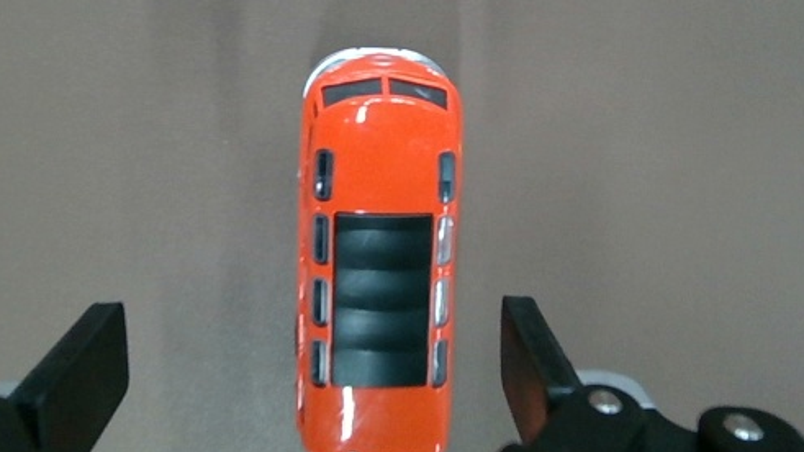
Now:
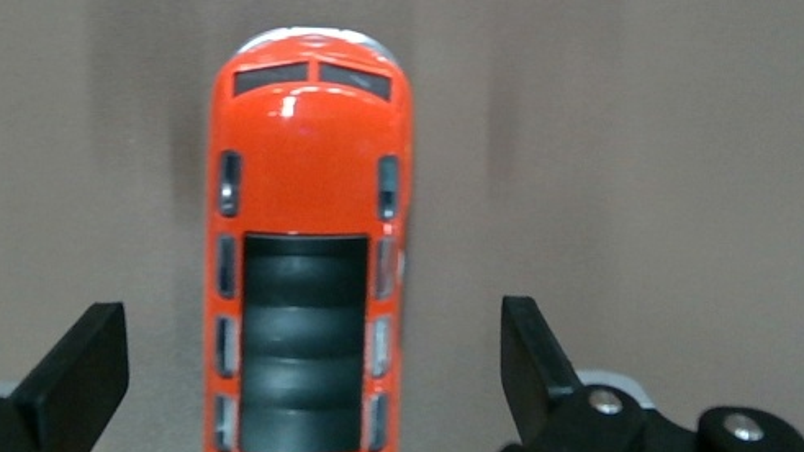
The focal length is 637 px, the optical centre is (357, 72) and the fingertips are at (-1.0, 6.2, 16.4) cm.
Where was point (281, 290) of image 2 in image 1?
[363, 257]
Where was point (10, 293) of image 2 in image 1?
[127, 265]
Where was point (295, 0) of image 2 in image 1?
[360, 22]
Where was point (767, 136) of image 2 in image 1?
[755, 135]
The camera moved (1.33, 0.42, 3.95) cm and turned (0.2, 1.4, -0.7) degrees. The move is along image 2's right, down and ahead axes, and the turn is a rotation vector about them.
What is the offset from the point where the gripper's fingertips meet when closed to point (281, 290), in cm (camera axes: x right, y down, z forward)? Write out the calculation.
Match in image 1: (363, 257)
Lens distortion: small
Corrected for the turn = (363, 257) rotated by (-0.2, -1.4, 0.7) degrees = (345, 259)
Disparity in x = 345 - 281 = 64 px
Pixels from centre = 345 - 357 = -12 px
Depth = (focal length * move right - pixels from centre * move ahead) / disparity = (637 * 1.33 - (-12) * 3.95) / 64 = (847.21 - (-47.4)) / 64 = 894.61 / 64 = 14.0 cm
Right of the camera = (x - centre x) * depth / focal length = (281 - 357) * 14.0 / 637 = -1.7 cm
Down from the camera = (y - centre y) * depth / focal length = (290 - 72) * 14.0 / 637 = 4.8 cm
Offset = (right, down, depth) - fingertips = (-1.7, 4.8, 14.0) - (-1.0, 6.2, 16.4) = (-0.7, -1.4, -2.4) cm
Between the fingers? maybe
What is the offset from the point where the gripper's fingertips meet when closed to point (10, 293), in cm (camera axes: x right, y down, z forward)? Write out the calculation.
Match in image 1: (127, 265)
Lens distortion: small
Corrected for the turn = (127, 265) rotated by (-0.2, -1.4, 0.7) degrees = (107, 266)
Disparity in x = 107 - 10 = 97 px
Pixels from centre = 107 - 357 = -250 px
Depth = (focal length * move right - pixels from centre * move ahead) / disparity = (637 * 1.33 - (-250) * 3.95) / 97 = (847.21 - (-987.5)) / 97 = 1834.71 / 97 = 18.9 cm
Right of the camera ≈ -10.4 cm
Down from the camera ≈ 6.7 cm
Offset = (right, down, depth) - fingertips = (-10.4, 6.7, 18.9) - (-1.0, 6.2, 16.4) = (-9.4, 0.5, 2.5) cm
Between the fingers? no
